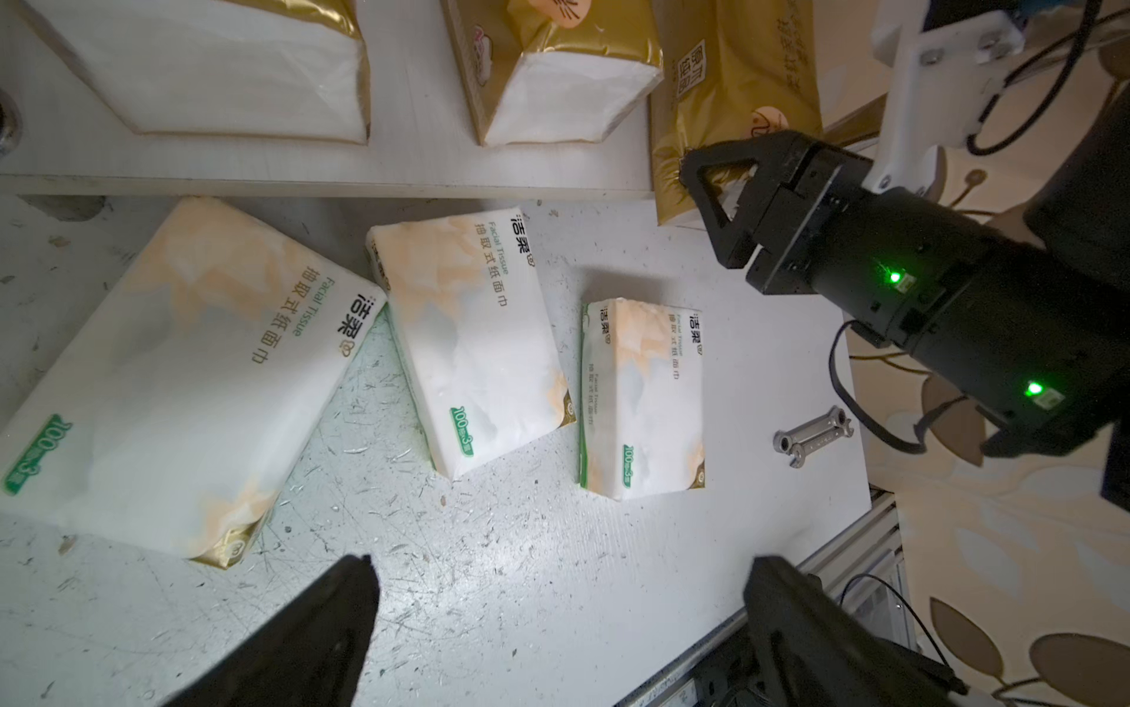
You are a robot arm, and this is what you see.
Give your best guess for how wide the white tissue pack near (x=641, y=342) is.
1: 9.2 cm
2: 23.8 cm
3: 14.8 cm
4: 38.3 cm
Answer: 1
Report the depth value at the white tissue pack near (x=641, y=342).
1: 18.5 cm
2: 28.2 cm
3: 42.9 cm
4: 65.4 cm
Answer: 2
